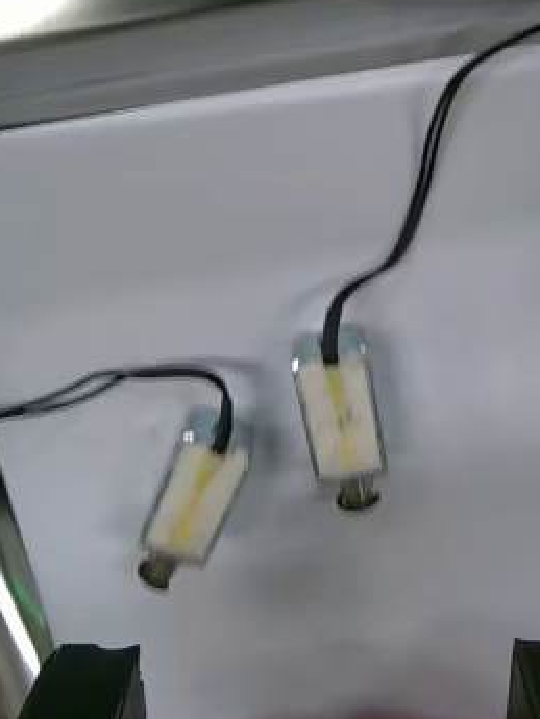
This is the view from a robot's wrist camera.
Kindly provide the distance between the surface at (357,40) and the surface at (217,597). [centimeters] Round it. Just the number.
9

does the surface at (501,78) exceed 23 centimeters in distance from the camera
no

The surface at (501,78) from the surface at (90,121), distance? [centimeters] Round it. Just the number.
6

